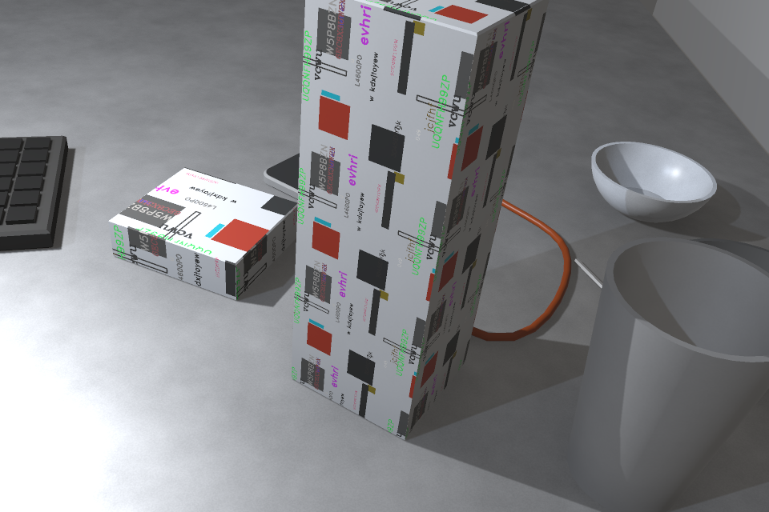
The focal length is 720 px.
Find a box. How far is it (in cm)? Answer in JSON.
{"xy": [205, 231], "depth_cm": 43.7}
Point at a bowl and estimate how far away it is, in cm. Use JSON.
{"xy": [650, 180], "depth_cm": 58.9}
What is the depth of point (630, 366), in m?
0.286
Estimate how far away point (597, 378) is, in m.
0.310
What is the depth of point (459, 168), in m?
0.273
